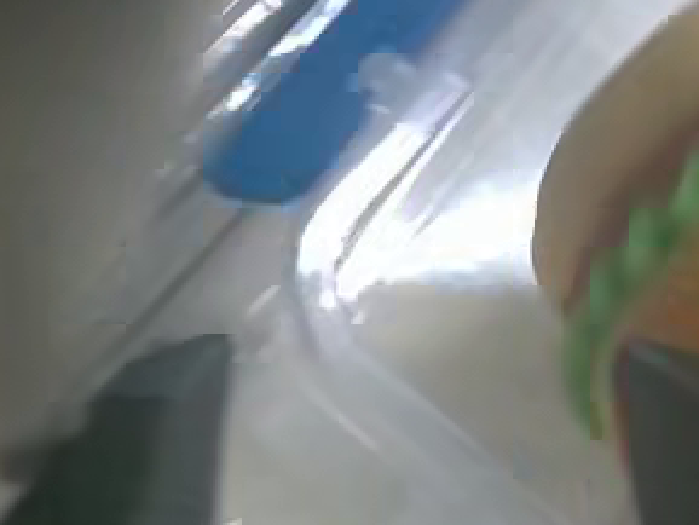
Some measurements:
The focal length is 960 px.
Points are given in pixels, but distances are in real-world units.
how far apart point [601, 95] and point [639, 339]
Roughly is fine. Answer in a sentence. Measured point to point, point [601, 95] and point [639, 339] are 44 mm apart.
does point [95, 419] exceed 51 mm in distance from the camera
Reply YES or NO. YES
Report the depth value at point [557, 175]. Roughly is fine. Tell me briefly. The camera's distance to point [557, 175] comes out to 141 mm.
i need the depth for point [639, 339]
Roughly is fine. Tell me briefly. Point [639, 339] lies at roughly 107 mm from the camera.
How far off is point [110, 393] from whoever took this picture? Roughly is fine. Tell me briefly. The camera sees point [110, 393] at a depth of 82 mm.
